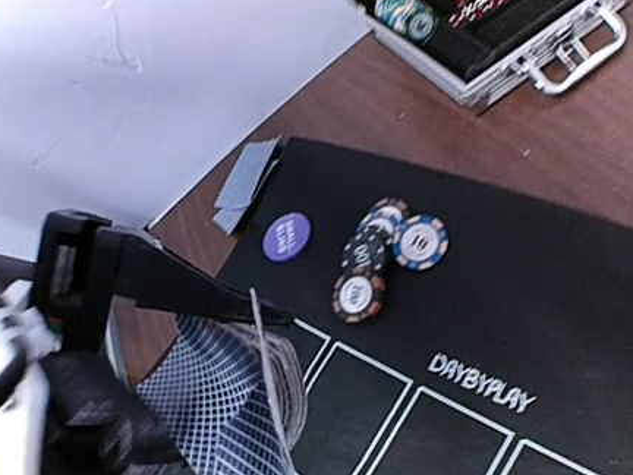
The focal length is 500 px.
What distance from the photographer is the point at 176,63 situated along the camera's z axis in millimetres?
546

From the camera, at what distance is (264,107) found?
61.6 cm

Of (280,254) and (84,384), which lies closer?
(84,384)

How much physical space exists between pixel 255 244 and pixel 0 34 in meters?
0.366

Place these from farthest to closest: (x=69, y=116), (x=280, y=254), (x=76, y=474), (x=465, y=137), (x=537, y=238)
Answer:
(x=69, y=116) → (x=280, y=254) → (x=465, y=137) → (x=537, y=238) → (x=76, y=474)

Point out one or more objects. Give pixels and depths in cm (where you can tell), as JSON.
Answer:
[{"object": "purple disc", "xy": [284, 236], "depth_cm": 43.2}, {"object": "single card", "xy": [273, 400]}, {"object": "deck", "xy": [204, 406], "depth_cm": 16.7}, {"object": "open metal case", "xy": [482, 10], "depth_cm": 43.4}]

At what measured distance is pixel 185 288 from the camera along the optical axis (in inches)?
6.46

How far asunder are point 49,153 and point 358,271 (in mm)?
419

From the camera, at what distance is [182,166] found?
0.631 m

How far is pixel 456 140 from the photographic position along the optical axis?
396mm

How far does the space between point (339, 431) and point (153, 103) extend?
17.23 inches

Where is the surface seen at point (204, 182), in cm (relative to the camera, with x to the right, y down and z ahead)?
(-12.8, -6.3, 55.9)

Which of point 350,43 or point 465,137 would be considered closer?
point 465,137

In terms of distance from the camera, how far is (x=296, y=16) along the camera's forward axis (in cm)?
56.1

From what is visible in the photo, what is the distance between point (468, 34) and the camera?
42.7 centimetres

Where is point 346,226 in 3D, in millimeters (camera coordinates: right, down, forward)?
(24, -9, 403)

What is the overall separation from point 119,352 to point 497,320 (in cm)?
38.3

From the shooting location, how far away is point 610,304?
0.858ft
